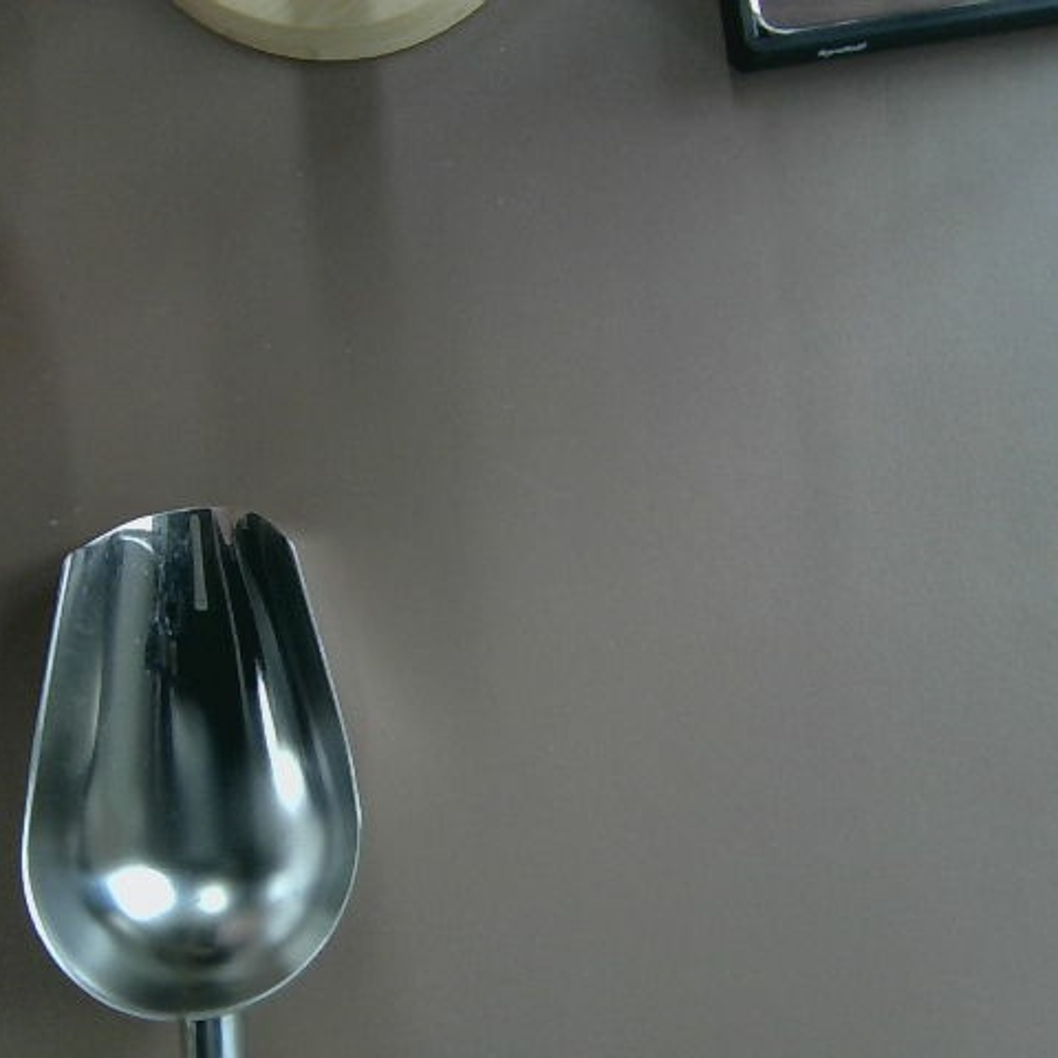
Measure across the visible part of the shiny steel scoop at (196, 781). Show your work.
True size ≈ 9.7 cm
Opposite edges: (31, 764), (355, 798)
Size in pixels = √((355 - 31)² + (798 - 764)²) = 326 px
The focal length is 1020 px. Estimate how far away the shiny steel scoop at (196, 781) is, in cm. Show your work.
Distance = focal length × true size / size in pixels = 1020 × 9.7 / 326 = 30.3 cm
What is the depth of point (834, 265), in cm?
33.9
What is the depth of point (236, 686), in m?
0.319
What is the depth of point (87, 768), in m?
0.309
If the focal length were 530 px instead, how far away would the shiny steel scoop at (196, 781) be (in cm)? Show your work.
Distance = focal length × true size / size in pixels = 530 × 9.7 / 326 = 15.8 cm
